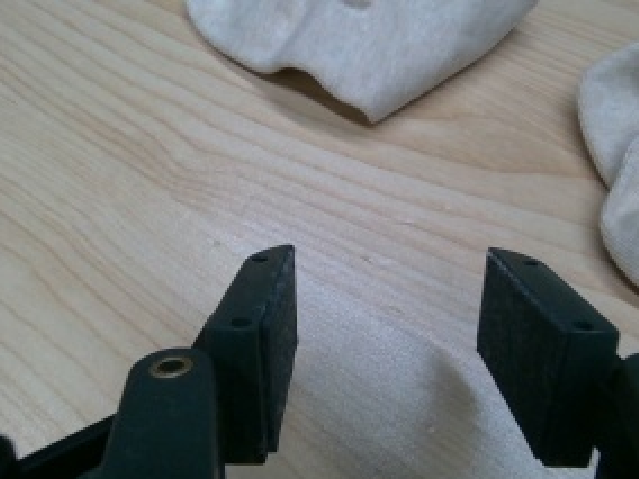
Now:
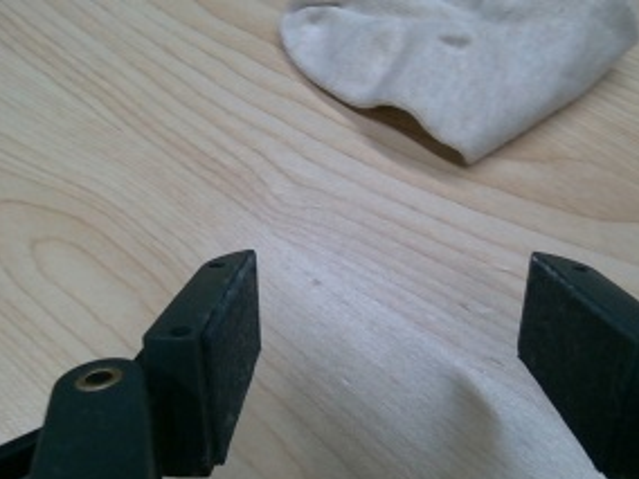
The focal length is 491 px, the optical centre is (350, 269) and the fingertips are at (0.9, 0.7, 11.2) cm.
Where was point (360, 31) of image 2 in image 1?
out of view
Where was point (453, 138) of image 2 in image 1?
[353, 97]
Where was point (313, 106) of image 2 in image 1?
[218, 74]
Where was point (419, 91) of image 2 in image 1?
[318, 51]
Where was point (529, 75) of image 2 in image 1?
[429, 34]
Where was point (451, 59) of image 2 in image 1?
[353, 21]
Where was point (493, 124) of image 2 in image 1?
[394, 83]
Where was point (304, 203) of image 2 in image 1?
[207, 168]
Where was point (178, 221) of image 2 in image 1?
[75, 191]
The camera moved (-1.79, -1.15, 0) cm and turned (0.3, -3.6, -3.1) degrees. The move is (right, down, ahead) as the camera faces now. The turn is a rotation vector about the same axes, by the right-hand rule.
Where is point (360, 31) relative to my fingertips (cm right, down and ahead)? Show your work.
Match in image 1: out of view, so can't triangulate
Depth by eye ≈ 18.7 cm
Right of the camera = (x - centre x) * depth / focal length = (360 - 350) * 18.7 / 491 = 0.4 cm
Down from the camera = (y - centre y) * depth / focal length = (31 - 269) * 18.7 / 491 = -9.1 cm
From the fingertips = (right, down, depth) - fingertips = (0.4, -9.1, 18.7) - (0.9, 0.7, 11.2) = (-0.5, -9.8, 7.5) cm
Would the fingertips close on that exact spot? no
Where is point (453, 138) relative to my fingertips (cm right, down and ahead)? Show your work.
Match in image 1: (353, 97)
Lens distortion: small
Corrected for the turn = (353, 97) rotated by (-0.3, 3.6, 3.1) degrees = (393, 101)
Shift in x = 393 - 453 = -60 px
Pixels from centre = 393 - 350 = 43 px
Depth = (focal length * move right - pixels from centre * move ahead) / shift = (491 * (-1.79) - 43 * 0) / (-60) = (-878.89 - 0) / (-60) = -878.89 / (-60) = 14.6 cm
Right of the camera = (x - centre x) * depth / focal length = (453 - 350) * 14.6 / 491 = 3.1 cm
Down from the camera = (y - centre y) * depth / focal length = (138 - 269) * 14.6 / 491 = -3.9 cm
From the fingertips = (right, down, depth) - fingertips = (3.1, -3.9, 14.6) - (0.9, 0.7, 11.2) = (2.2, -4.6, 3.4) cm
Would the fingertips close on that exact spot? no
